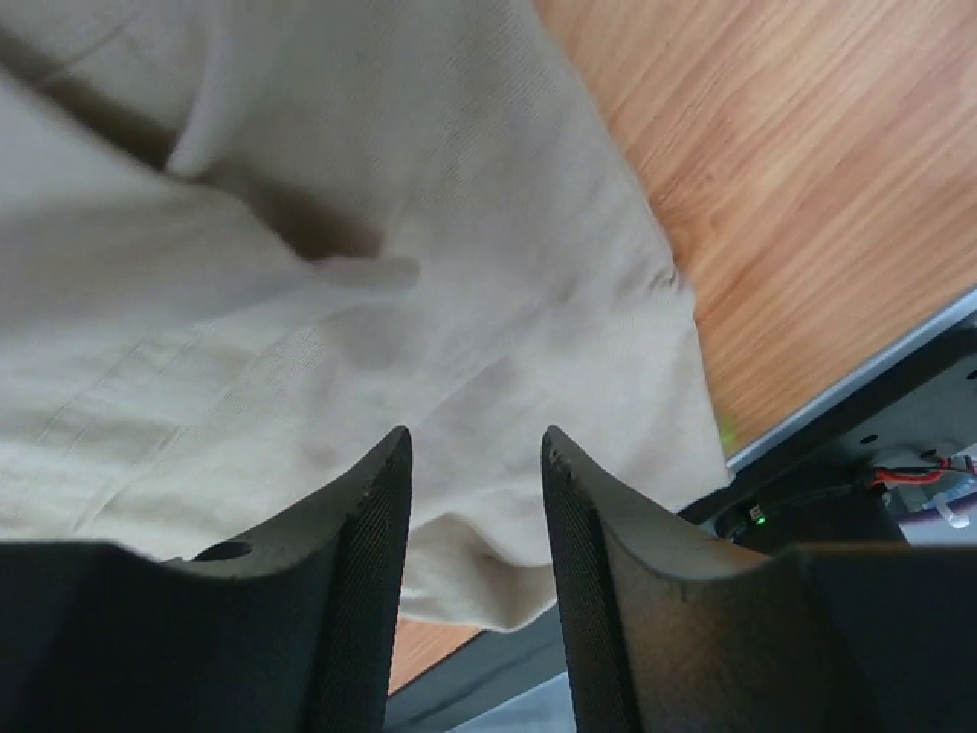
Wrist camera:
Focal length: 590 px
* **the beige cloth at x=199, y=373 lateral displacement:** left by 6.6 centimeters
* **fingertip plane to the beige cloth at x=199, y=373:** 0.8 centimeters
